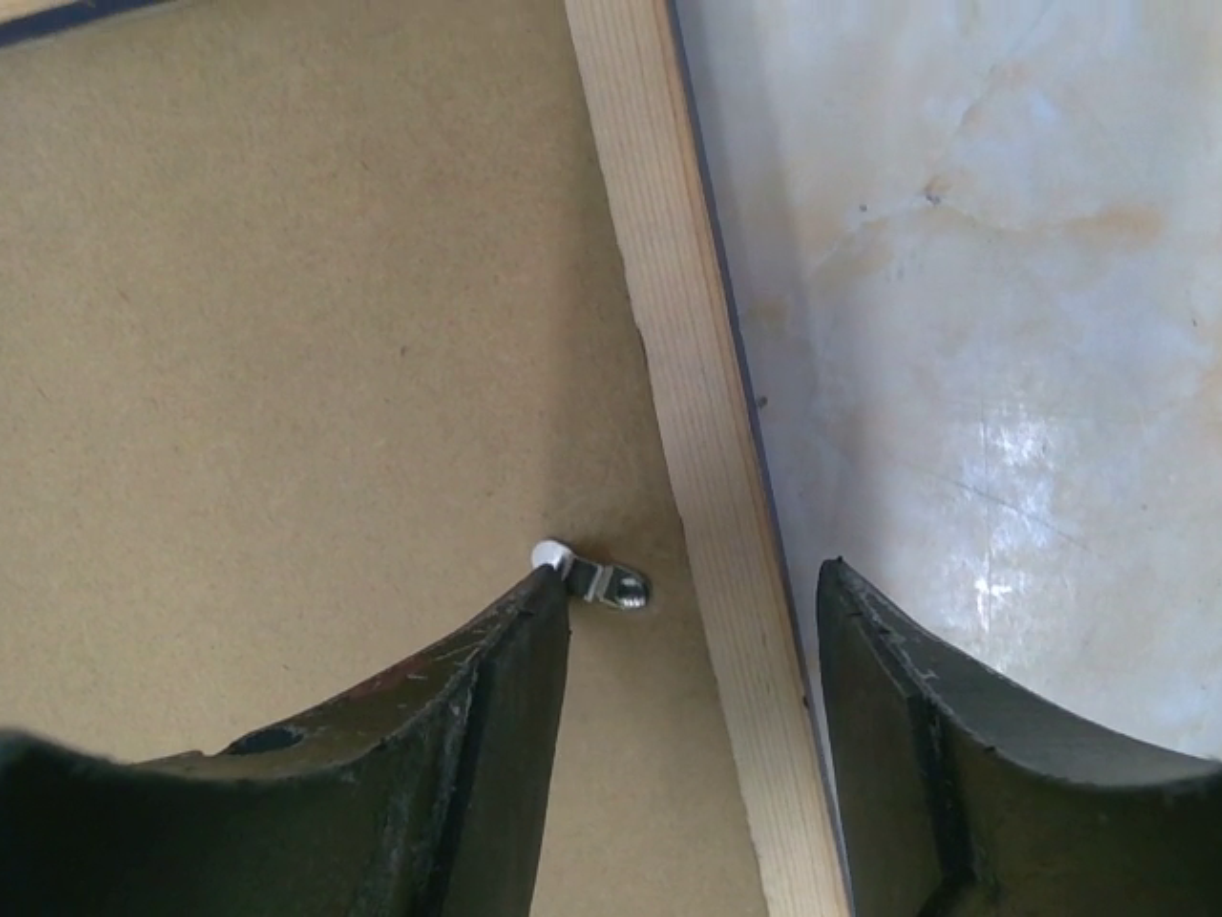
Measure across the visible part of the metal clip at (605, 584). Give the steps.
Physical size ~ 2.4 cm
Edges: (531, 556), (647, 600)
Apparent size = sqrt((647 - 531)**2 + (600 - 556)**2) = 124 px
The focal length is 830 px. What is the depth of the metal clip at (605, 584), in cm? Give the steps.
Distance from the camera = focal length * physical size / apparent size = 830 * 2.4 / 124 = 16.1 cm
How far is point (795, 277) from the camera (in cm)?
14.6
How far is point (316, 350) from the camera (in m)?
0.15
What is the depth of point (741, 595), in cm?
14.5
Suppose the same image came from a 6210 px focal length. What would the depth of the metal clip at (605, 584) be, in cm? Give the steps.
Distance from the camera = focal length * physical size / apparent size = 6210 * 2.4 / 124 = 120.2 cm
